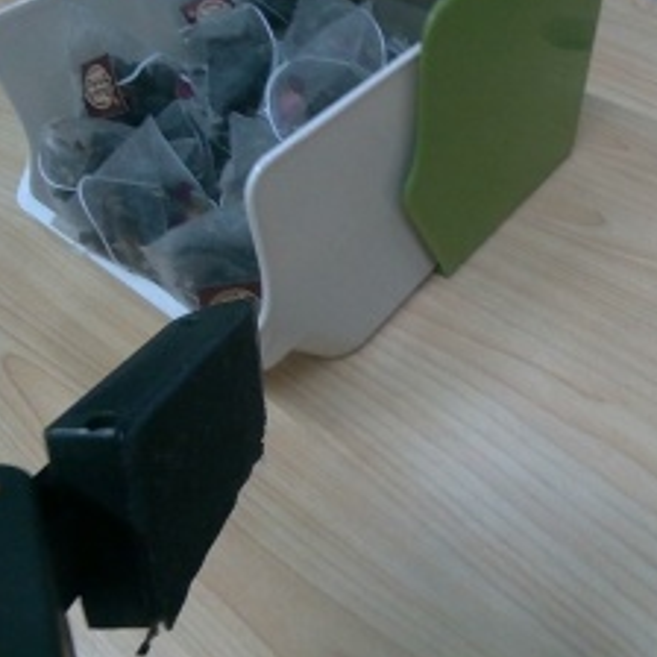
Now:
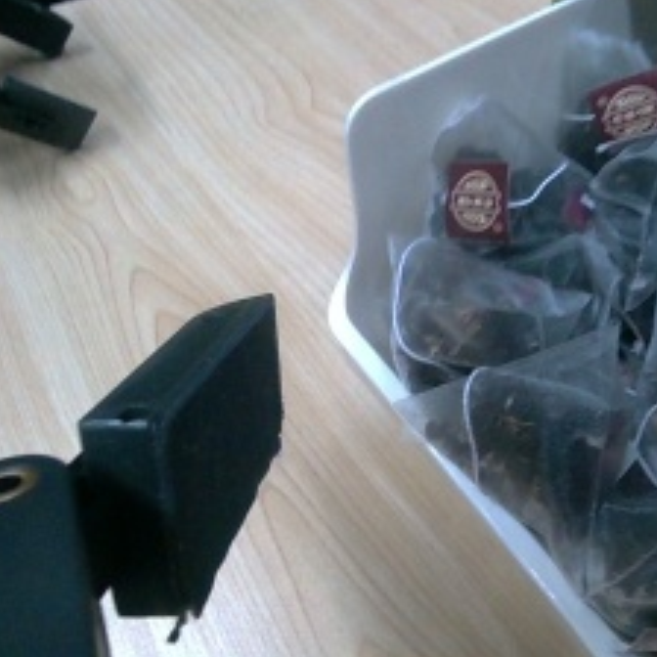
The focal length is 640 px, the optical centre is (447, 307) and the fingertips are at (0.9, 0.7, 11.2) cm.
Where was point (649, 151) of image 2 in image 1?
[205, 31]
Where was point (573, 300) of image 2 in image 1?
[184, 146]
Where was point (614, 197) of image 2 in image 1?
[192, 68]
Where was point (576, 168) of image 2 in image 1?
[174, 59]
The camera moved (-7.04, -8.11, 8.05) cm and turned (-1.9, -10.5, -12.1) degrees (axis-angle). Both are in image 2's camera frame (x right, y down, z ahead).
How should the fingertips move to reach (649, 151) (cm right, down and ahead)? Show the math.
Same point in image 1: (205, 31)
Lens distortion: small
Without the rotation = (205, 31) rotated by (1.9, 10.5, 12.1) degrees = (391, -14)
Parallax in x = 391 - 649 = -258 px
Pixels from centre = 391 - 447 = -56 px
Depth = (focal length · move right - pixels from centre · move ahead) / parallax = (640 · (-7.04) - (-56) · 8.05) / (-258) = (-4505.6 - (-450.8)) / (-258) = -4054.8 / (-258) = 15.7 cm
Right of the camera = (x - centre x) · depth / focal length = (649 - 447) · 15.7 / 640 = 5.0 cm
Down from the camera = (y - centre y) · depth / focal length = (151 - 307) · 15.7 / 640 = -3.8 cm
Offset = (right, down, depth) - fingertips = (5.0, -3.8, 15.7) - (0.9, 0.7, 11.2) = (4.1, -4.5, 4.5) cm
Is that point where the fingertips would close? no
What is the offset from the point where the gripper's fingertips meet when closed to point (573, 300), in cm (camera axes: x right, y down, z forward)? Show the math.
Same point in image 1: (184, 146)
Lens distortion: small
Without the rotation = (184, 146) rotated by (1.9, 10.5, 12.1) degrees = (349, 94)
Parallax in x = 349 - 573 = -224 px
Pixels from centre = 349 - 447 = -98 px
Depth = (focal length · move right - pixels from centre · move ahead) / parallax = (640 · (-7.04) - (-98) · 8.05) / (-224) = (-4505.6 - (-788.9)) / (-224) = -3716.7 / (-224) = 16.6 cm
Right of the camera = (x - centre x) · depth / focal length = (573 - 447) · 16.6 / 640 = 3.3 cm
Down from the camera = (y - centre y) · depth / focal length = (300 - 307) · 16.6 / 640 = -0.2 cm
Offset = (right, down, depth) - fingertips = (3.3, -0.2, 16.6) - (0.9, 0.7, 11.2) = (2.4, -0.9, 5.4) cm
Is that point where the fingertips would close? no
